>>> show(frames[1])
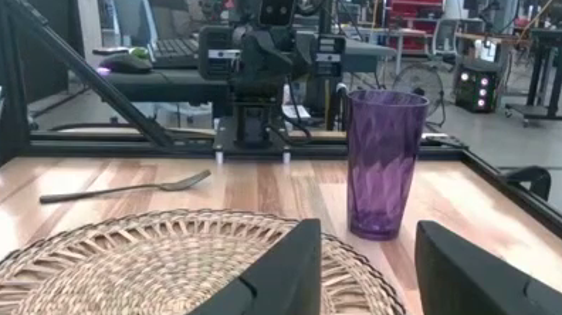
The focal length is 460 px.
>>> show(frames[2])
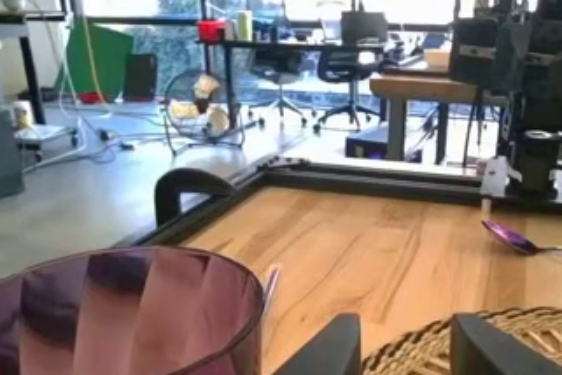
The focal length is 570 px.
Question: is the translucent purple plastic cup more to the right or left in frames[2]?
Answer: left

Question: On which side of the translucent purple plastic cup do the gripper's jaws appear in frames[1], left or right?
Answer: left

